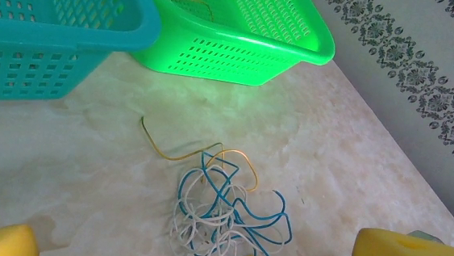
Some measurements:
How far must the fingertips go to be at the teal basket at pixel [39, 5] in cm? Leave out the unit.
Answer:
29.2
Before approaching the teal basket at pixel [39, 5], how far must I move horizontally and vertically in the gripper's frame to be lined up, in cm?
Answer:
left 14.8 / up 4.5
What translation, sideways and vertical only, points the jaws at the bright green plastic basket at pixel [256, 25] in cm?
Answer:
right 8.9 / up 0.2
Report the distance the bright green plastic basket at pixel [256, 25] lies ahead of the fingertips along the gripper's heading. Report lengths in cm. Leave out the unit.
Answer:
41.2
